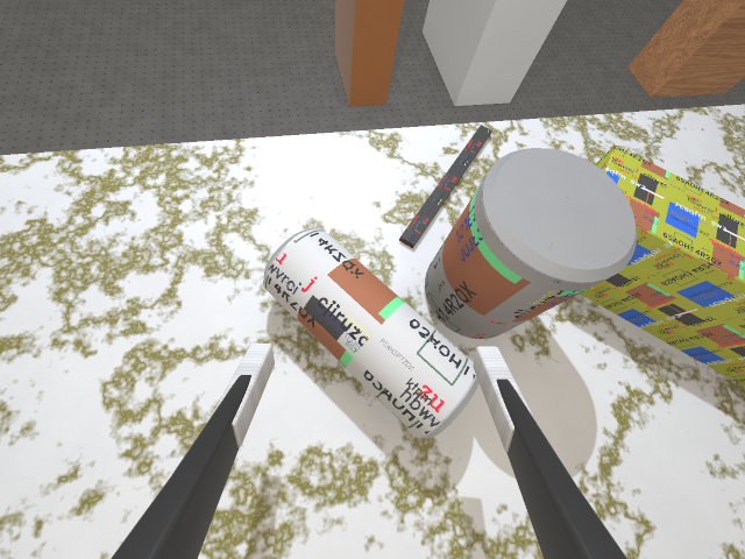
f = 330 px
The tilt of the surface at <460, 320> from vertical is 0°.
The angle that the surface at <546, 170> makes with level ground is 0°.
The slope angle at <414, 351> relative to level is 1°.
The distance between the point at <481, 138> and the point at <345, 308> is 9.0 in.
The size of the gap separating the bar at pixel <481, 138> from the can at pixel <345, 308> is 2.1 in.
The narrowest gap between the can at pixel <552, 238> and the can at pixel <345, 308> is 0.7 in.
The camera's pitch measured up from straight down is 25°.
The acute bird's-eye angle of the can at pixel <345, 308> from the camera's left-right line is 42°.
